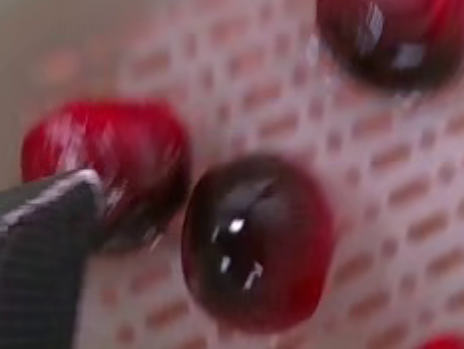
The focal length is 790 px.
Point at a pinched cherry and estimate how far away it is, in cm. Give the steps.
Pixel: (257, 248)
Endpoints: (257, 156), (257, 332)
Apparent size = 332 - 156 = 176 px
Real size: about 3.1 cm
Distance = focal length * real size / apparent size = 790 * 3.1 / 176 = 13.9 cm
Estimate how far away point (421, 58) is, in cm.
15.4
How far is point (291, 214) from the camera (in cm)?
13.8
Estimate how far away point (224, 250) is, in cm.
13.5
